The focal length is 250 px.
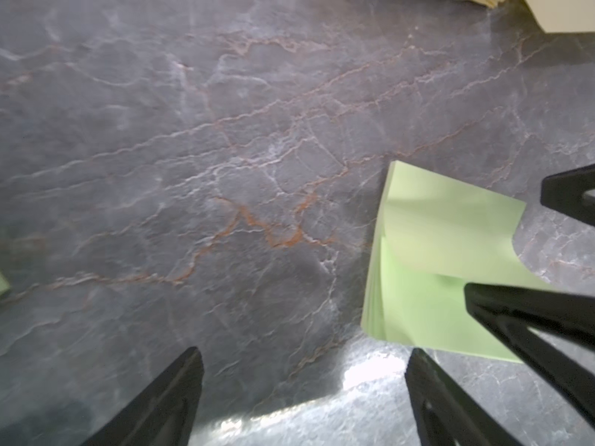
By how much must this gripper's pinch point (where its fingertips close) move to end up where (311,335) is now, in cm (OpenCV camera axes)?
(0.5, -0.3, 1.4)

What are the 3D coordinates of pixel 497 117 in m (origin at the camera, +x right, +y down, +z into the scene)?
(0.113, -0.056, 0.139)

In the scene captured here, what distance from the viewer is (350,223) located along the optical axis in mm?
116

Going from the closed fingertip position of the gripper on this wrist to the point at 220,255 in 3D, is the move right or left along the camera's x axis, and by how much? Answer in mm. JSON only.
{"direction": "left", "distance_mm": 33}

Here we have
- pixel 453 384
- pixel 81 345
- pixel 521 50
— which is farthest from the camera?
pixel 521 50

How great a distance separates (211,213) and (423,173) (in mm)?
104

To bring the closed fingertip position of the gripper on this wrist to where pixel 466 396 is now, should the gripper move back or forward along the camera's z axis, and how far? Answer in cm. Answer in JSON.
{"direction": "back", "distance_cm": 3.0}

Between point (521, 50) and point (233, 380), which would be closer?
point (233, 380)

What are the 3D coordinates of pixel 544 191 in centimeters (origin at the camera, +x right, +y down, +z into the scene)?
(13.0, -1.6, 12.9)

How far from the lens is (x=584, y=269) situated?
0.148 metres

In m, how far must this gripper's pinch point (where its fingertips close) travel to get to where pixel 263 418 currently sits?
0.032

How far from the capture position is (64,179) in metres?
0.093

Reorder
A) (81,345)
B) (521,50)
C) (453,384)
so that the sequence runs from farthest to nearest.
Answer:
1. (521,50)
2. (81,345)
3. (453,384)

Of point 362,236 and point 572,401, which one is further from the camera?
point 362,236

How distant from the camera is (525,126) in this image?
0.469ft

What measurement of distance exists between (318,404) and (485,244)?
0.368ft

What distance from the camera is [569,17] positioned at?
0.484ft

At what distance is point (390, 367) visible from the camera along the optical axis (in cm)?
11.8

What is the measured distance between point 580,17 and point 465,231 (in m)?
0.153

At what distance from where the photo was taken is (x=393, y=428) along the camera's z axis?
11.7 centimetres

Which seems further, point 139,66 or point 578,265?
point 578,265

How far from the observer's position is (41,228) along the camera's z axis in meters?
0.091

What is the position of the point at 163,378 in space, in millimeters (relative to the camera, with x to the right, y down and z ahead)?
(-42, 46, 79)

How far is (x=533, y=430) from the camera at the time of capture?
0.440 feet

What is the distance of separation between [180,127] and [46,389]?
0.330ft

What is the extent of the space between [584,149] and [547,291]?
0.146 meters

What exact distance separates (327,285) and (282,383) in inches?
1.69
